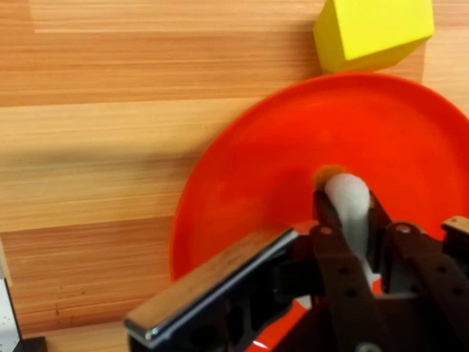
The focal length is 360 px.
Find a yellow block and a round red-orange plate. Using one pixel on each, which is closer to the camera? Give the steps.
Yellow block: pixel (369, 31), depth ≈ 14.6 cm
Round red-orange plate: pixel (367, 122), depth ≈ 19.3 cm
Compare the depths: 14.6 < 19.3
Closer to the camera: yellow block
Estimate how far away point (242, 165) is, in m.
0.185
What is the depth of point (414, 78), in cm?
19.5
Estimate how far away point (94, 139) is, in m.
0.172
